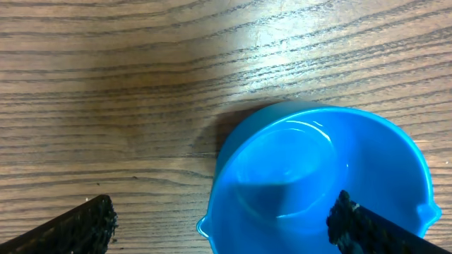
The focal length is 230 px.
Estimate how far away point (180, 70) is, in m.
0.118
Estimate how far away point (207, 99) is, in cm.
12.3
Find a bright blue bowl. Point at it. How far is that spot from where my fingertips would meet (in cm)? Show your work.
Where the fingertips would meet: pixel (224, 208), depth: about 9.5 cm
Bright blue bowl: pixel (308, 150), depth: about 12.8 cm
Ahead = object depth - fingertip depth = 12.8 - 9.5 = 3.3 cm
Right of the fingertips: about 4.6 cm
Down from the fingertips: about -2.1 cm
Total distance = sqrt(ahead^2 + right^2 + down^2) = sqrt(3.3^2 + 4.6^2 + (-2.1)^2) = 6.0 cm
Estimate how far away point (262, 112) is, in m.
0.110
